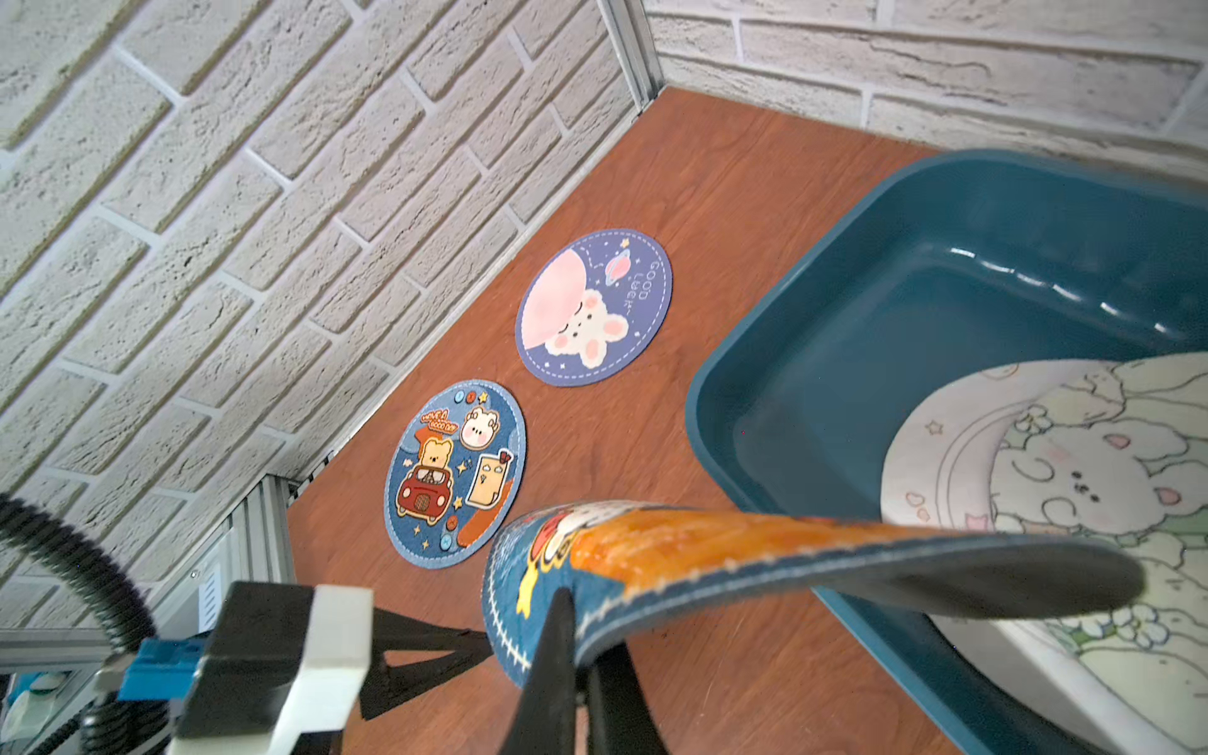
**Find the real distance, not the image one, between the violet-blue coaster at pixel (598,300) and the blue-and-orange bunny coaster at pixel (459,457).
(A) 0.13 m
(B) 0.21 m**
B

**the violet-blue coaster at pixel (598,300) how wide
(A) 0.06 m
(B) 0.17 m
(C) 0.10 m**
B

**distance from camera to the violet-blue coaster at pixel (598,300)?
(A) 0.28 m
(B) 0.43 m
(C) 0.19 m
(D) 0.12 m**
B

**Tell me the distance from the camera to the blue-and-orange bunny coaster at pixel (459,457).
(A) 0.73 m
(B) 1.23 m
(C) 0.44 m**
C

